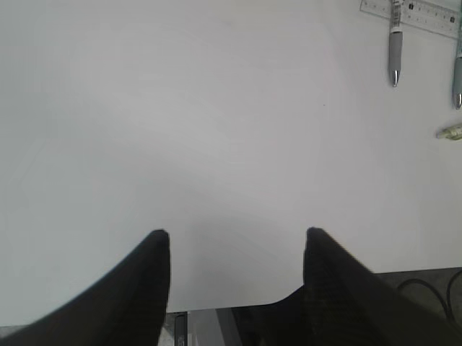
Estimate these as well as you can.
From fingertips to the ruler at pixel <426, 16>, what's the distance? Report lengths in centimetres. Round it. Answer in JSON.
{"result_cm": 38}
